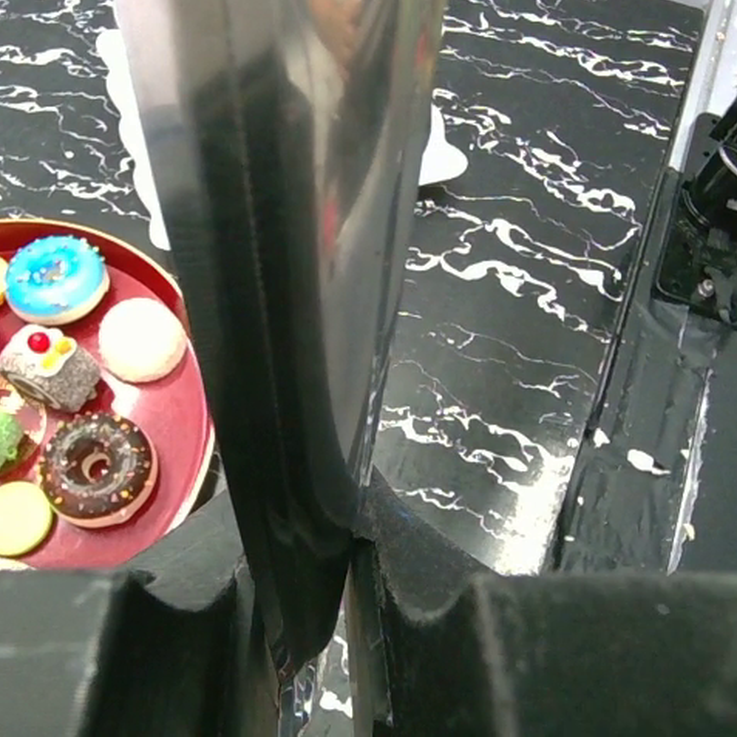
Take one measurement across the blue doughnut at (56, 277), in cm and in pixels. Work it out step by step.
True size ~ 6.8 cm
Opposite edges: (5, 280), (108, 280)
Size in the image = 108 - 5 = 103 px
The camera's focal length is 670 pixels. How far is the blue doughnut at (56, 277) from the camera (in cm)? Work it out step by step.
Depth = focal length * true size / size in the image = 670 * 6.8 / 103 = 44.2 cm
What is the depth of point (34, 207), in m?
0.516
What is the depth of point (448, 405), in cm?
45.0
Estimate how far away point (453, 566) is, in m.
0.080
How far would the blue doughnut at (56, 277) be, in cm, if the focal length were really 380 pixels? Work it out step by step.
Depth = focal length * true size / size in the image = 380 * 6.8 / 103 = 25.1 cm
